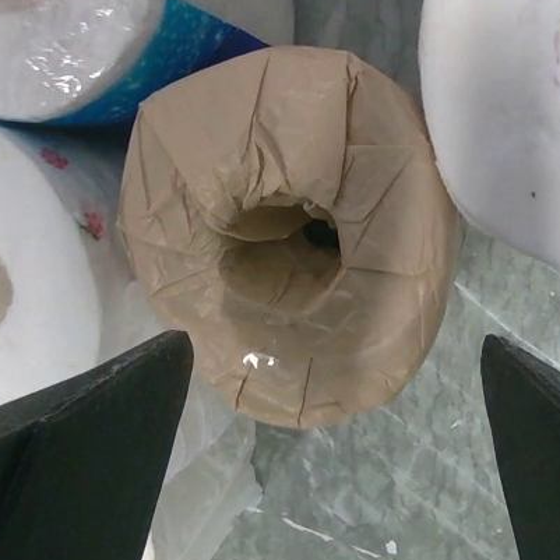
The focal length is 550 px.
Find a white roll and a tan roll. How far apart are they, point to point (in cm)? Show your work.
White roll: pixel (60, 34), depth ≈ 14.9 cm
Tan roll: pixel (278, 138), depth ≈ 14.2 cm
Offset in the image plane ≈ 6.9 cm
Depth offset = 14.9 − 14.2 = 0.7 cm
Total distance = √(offset in the image plane² + depth offset²) = √(6.9² + 0.7²) = 6.9 cm
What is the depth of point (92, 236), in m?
0.170
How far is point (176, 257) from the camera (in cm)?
15.7
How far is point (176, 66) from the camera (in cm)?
16.6
